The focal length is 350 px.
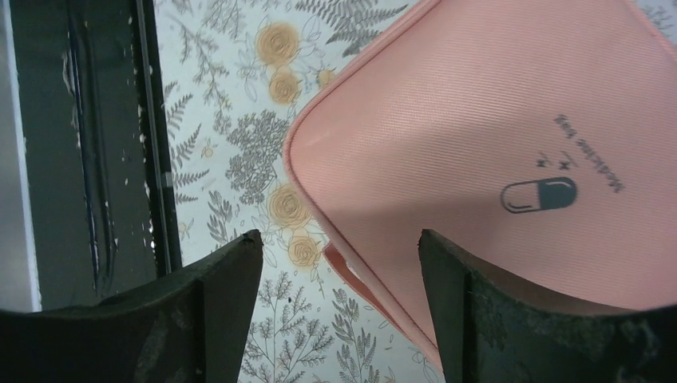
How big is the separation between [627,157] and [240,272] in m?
0.206

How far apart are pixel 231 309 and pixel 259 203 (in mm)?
208

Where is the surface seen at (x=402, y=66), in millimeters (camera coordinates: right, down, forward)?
(34, -72, 193)

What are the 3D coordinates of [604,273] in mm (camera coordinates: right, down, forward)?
(143, 42, 185)

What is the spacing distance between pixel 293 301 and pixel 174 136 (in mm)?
187

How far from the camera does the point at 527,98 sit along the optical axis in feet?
0.614

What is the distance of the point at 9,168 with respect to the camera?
33.2 centimetres

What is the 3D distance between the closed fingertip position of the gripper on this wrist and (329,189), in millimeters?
58

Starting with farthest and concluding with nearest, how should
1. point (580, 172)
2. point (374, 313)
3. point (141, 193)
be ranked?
point (141, 193) → point (374, 313) → point (580, 172)

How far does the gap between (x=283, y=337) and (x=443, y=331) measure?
224mm

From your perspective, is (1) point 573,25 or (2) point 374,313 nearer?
(1) point 573,25

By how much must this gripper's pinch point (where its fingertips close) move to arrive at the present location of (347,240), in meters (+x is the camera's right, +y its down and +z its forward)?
(0.004, 0.008, 0.055)

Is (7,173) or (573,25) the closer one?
(573,25)

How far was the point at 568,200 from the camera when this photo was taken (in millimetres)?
185

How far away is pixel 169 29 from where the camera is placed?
0.322m

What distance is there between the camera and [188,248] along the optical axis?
12.44 inches

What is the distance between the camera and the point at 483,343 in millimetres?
82

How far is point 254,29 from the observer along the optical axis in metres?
0.314

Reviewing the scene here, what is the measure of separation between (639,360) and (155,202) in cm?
34.9

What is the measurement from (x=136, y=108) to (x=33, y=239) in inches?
6.35

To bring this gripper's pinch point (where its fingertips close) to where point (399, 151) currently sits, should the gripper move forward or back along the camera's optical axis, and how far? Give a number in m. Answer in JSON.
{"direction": "forward", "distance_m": 0.044}

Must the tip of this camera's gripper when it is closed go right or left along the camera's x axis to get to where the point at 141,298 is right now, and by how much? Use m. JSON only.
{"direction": "left", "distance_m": 0.044}

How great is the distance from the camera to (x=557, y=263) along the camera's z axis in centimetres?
18.7

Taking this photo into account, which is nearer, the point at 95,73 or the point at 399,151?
the point at 399,151

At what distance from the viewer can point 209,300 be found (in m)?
0.092

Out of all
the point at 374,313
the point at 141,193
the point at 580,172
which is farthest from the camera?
the point at 141,193

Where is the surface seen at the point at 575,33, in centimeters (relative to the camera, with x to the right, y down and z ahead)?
(12.8, -8.9, 18.7)
